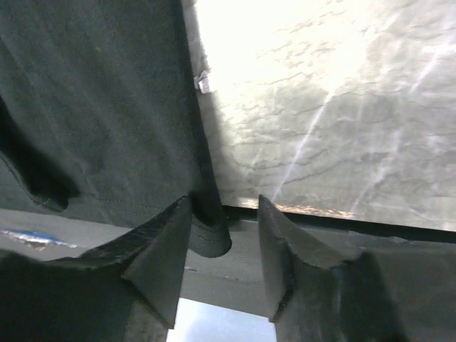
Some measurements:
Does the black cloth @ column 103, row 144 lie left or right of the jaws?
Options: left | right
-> left
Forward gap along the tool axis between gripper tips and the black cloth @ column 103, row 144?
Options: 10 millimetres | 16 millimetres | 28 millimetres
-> 28 millimetres
